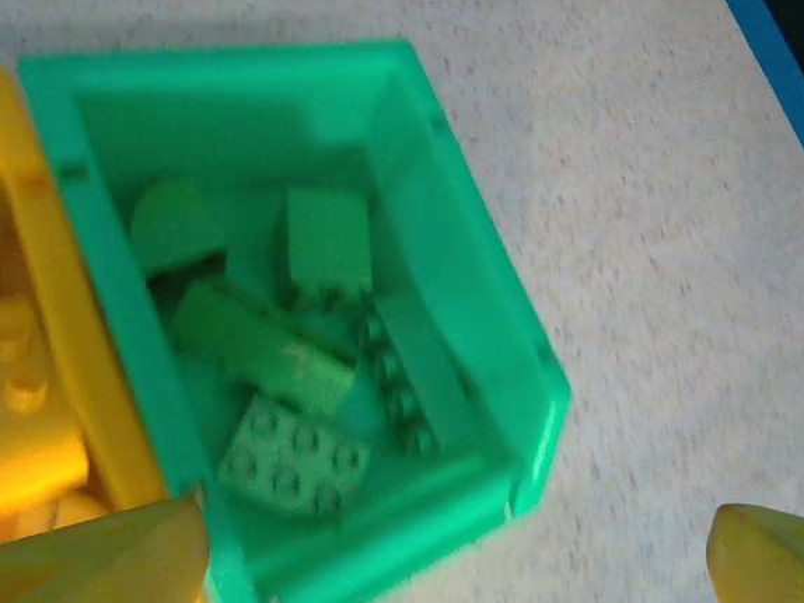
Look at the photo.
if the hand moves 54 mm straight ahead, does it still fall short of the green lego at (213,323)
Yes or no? Yes
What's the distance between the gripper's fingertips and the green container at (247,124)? 159 mm
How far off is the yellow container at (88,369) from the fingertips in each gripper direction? Left: 88 mm; up: 6 mm; forward: 42 mm
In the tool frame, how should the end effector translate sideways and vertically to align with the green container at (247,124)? Left: 73 mm; up: 52 mm
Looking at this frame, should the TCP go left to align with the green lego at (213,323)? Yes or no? Yes
